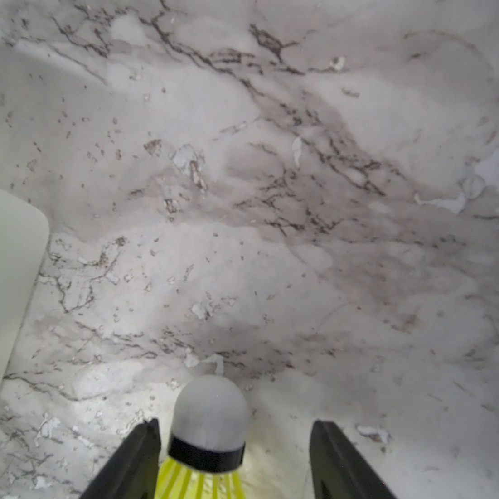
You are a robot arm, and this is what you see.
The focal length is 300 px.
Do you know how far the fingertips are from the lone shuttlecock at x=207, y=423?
Roughly 0.009m.
